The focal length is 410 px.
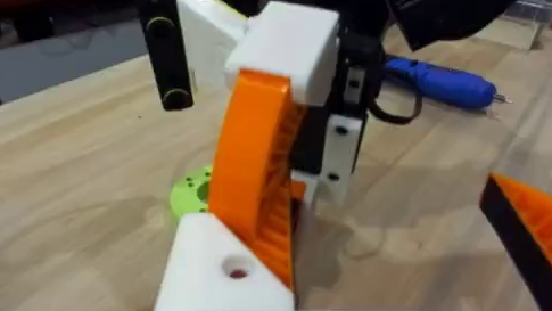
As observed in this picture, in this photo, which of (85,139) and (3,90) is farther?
(3,90)

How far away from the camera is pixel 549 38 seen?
2.652 ft

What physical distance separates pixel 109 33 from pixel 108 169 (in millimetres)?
1250

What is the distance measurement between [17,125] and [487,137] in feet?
1.93

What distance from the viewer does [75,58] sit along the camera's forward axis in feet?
4.92

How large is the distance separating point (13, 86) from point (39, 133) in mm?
1097

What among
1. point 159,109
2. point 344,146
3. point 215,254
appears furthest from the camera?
point 159,109

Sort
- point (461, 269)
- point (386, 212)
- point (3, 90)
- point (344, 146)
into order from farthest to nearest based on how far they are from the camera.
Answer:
1. point (3, 90)
2. point (386, 212)
3. point (461, 269)
4. point (344, 146)

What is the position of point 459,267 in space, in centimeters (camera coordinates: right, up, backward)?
(16.0, -9.7, -35.4)

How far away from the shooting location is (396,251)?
368 millimetres

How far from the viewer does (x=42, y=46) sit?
1424 millimetres

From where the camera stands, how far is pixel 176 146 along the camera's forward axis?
0.49 metres

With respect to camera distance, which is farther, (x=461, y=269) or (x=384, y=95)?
(x=384, y=95)

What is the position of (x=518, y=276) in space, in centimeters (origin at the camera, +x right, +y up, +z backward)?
(20.8, -10.4, -34.6)

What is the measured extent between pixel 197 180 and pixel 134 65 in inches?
13.32

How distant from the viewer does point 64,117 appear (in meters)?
0.54

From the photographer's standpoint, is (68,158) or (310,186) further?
(68,158)

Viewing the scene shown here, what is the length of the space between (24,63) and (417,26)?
1476 mm

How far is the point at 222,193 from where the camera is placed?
13.8cm

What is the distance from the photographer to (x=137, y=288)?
335mm

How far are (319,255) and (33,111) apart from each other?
0.42 m

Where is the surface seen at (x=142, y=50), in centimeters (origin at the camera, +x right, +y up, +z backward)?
(-51.6, 40.6, -164.4)

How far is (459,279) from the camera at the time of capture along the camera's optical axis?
1.128 ft
